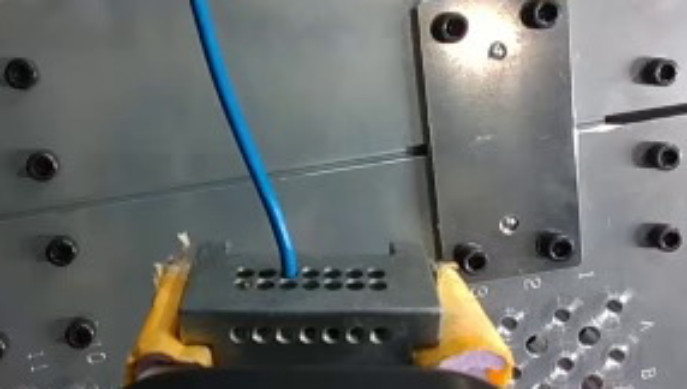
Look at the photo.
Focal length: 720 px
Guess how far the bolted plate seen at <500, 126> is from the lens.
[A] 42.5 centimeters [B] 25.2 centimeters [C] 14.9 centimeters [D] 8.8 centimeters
B
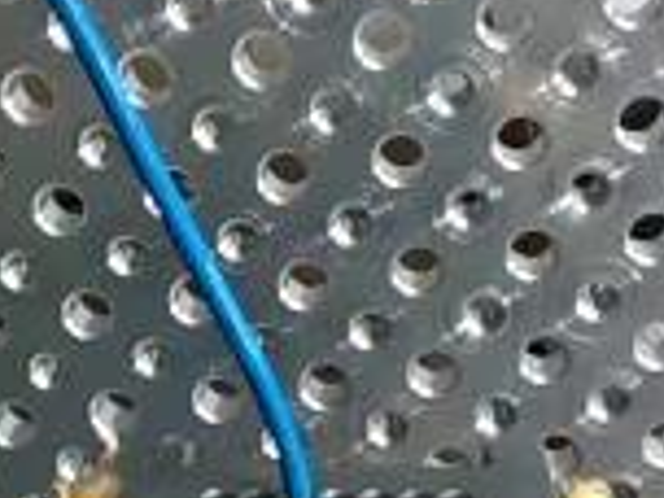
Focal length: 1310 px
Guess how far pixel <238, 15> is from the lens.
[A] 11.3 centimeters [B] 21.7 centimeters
B
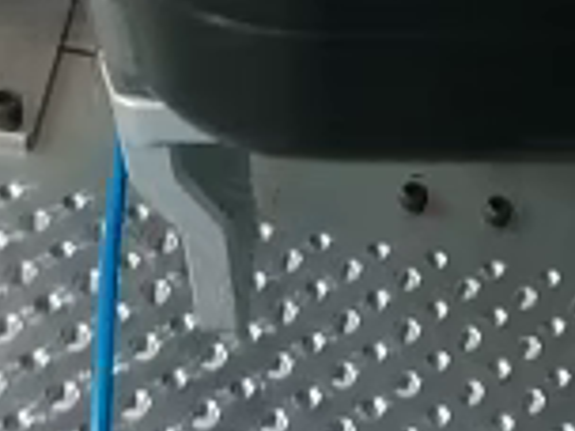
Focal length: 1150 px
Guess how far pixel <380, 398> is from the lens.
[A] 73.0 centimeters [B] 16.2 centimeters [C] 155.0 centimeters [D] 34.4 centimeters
D
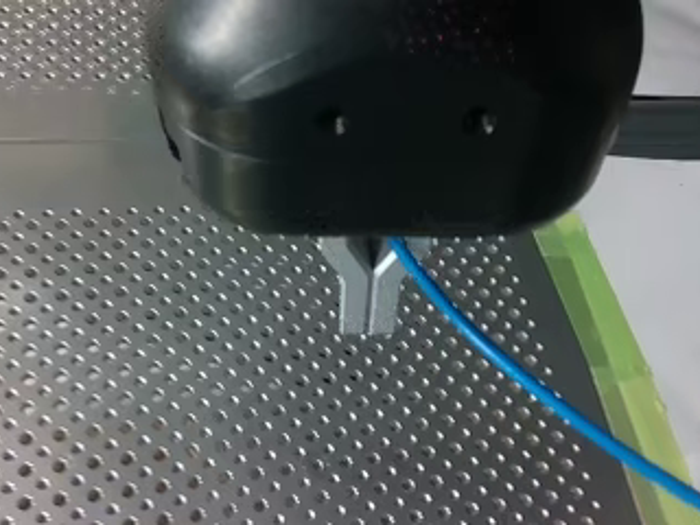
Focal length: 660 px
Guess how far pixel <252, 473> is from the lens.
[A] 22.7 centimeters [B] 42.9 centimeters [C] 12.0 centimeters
B
